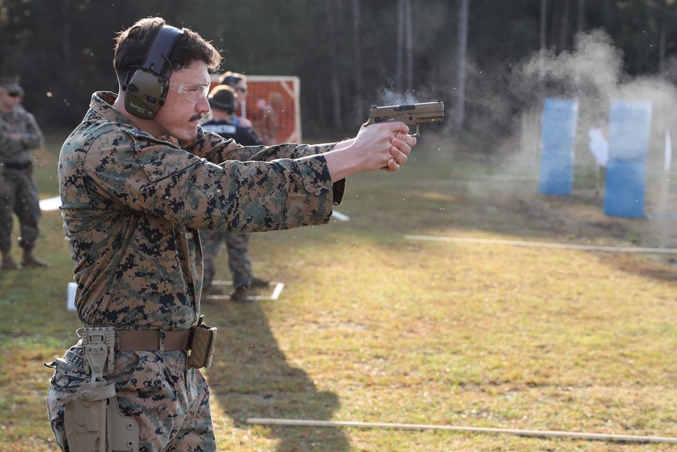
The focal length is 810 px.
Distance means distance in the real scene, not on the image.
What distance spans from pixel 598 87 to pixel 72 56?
23.4 metres

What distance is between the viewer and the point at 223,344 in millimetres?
6861

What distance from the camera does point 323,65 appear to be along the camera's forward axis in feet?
112

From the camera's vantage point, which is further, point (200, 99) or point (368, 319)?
point (368, 319)

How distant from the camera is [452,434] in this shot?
5.01 m

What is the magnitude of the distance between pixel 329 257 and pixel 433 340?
12.5 feet

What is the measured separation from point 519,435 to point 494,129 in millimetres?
25298

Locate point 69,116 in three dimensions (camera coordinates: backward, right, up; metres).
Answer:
(-34.93, -11.63, 4.71)

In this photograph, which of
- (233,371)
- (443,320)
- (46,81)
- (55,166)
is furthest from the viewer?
(46,81)

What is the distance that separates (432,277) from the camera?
9585 millimetres

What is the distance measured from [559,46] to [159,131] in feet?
113

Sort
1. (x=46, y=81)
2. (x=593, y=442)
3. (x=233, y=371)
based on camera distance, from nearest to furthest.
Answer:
1. (x=593, y=442)
2. (x=233, y=371)
3. (x=46, y=81)

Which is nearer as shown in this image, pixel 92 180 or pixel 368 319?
pixel 92 180

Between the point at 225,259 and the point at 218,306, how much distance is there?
8.61ft

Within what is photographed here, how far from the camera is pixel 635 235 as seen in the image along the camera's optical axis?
12815 mm

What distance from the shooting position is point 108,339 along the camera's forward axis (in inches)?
100

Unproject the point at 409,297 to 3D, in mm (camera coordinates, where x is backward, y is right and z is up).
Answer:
(-8561, 740, -749)

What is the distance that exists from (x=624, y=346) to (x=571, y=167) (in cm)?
1220

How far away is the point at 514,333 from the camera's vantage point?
23.7ft

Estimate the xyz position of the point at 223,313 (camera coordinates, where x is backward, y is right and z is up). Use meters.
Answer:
(-7.81, -1.11, -0.84)

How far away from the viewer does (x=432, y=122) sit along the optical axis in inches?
108

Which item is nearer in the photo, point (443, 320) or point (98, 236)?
point (98, 236)

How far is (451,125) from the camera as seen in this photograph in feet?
96.1
